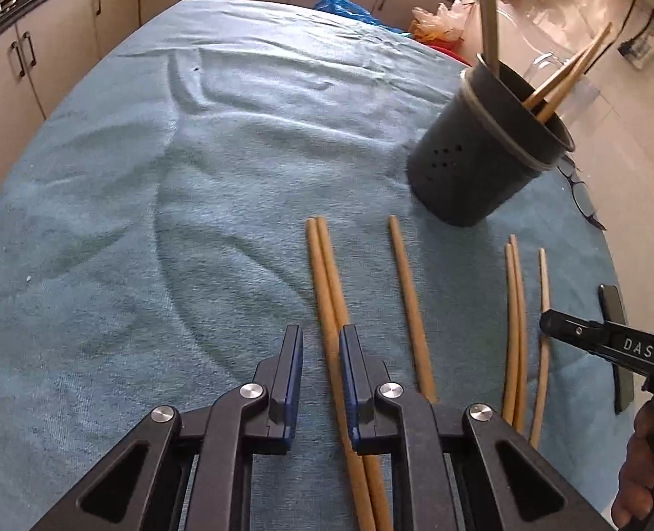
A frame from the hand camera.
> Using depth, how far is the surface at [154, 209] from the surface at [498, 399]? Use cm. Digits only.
23.0
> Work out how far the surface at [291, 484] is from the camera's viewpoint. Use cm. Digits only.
10.2
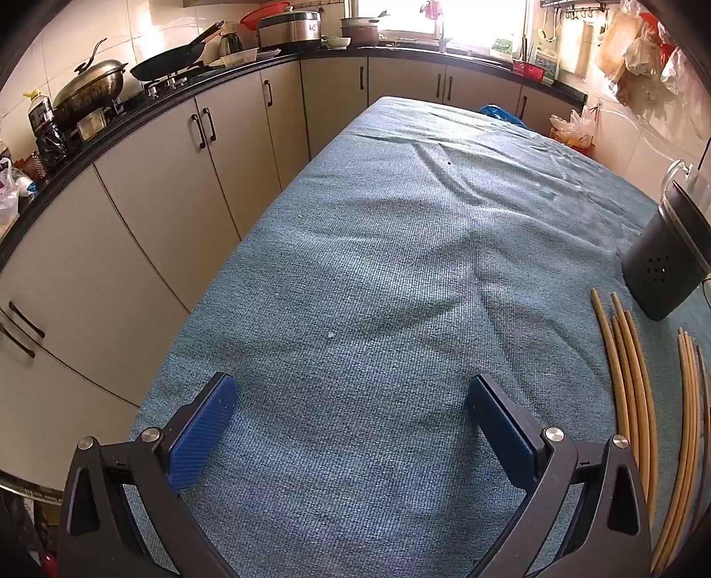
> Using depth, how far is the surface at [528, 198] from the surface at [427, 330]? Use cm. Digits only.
17.9
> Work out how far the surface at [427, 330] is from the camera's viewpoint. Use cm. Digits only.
12.5
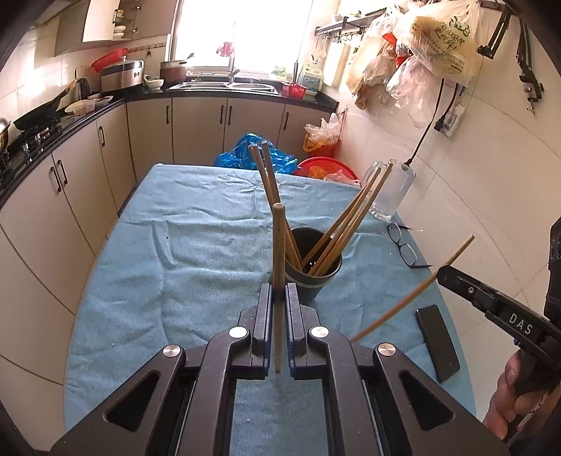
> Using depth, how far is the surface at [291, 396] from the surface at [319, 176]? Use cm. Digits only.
89.2
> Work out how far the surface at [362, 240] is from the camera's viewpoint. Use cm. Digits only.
45.2
